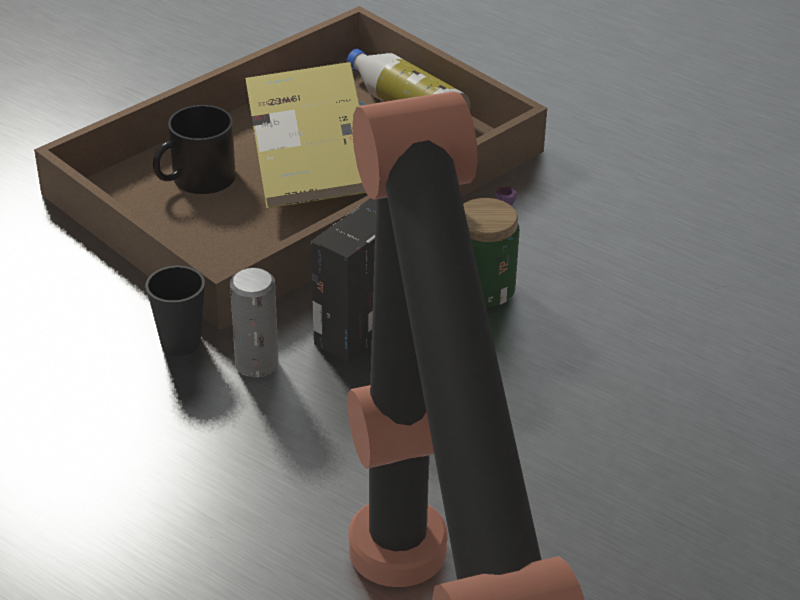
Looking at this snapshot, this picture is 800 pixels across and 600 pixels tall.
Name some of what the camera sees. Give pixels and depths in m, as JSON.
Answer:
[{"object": "cup", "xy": [177, 307], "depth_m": 1.952}, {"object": "nut", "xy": [506, 195], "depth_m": 2.284}]

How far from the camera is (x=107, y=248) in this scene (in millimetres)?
2180

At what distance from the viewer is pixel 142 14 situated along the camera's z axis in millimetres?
2672

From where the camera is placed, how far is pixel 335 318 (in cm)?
197.6

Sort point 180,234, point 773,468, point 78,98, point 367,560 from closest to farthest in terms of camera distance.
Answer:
point 367,560
point 773,468
point 180,234
point 78,98

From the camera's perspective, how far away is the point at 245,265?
2033mm

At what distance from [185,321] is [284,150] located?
1.170 ft

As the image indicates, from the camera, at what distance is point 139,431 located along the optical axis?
1.91m

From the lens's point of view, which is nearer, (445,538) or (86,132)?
(445,538)

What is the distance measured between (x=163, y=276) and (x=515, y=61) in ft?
2.69

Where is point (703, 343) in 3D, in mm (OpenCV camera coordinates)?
(381, 55, 2044)

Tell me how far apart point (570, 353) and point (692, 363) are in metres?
0.15

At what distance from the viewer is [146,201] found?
2.26 meters

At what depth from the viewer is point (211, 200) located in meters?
2.26

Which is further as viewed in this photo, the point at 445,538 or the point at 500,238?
the point at 500,238

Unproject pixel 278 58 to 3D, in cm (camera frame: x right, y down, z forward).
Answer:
(-18.3, -36.5, 246.0)

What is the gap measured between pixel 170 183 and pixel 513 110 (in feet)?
1.66

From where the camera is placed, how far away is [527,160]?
2355 mm
